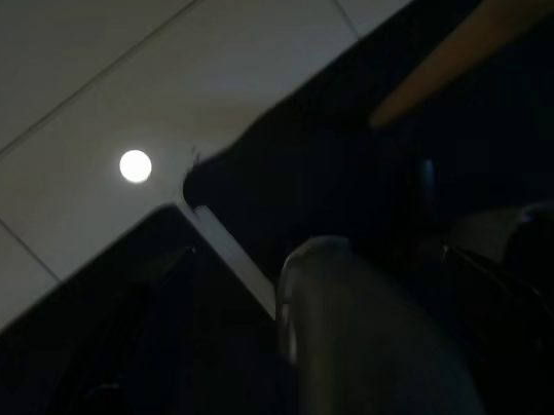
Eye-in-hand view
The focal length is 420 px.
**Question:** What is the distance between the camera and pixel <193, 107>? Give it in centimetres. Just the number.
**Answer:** 62.3

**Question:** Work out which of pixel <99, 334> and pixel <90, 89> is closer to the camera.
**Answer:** pixel <99, 334>

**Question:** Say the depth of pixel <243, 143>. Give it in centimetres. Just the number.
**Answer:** 62.9

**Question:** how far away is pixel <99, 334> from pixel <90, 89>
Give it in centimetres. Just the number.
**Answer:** 61.7

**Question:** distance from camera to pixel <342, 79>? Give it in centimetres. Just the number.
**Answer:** 64.0

